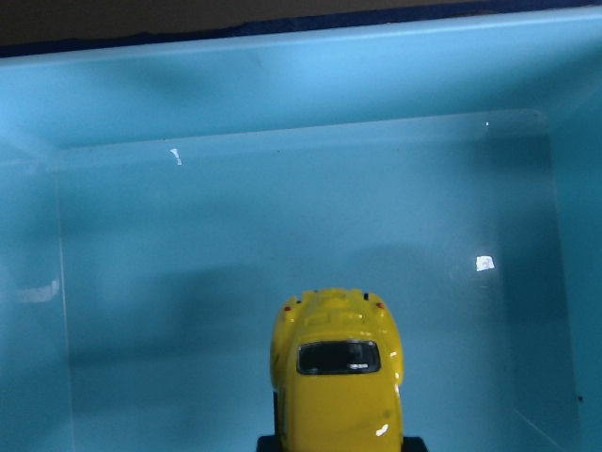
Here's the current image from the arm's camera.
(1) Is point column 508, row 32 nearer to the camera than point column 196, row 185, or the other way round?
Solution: Going with point column 508, row 32.
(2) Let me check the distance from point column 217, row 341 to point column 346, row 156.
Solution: I get 13.3 centimeters.
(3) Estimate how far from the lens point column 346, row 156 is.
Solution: Looks like 26.0 centimeters.
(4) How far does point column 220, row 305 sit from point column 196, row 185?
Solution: About 7.3 centimeters.
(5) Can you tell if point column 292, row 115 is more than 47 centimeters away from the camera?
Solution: Nope.
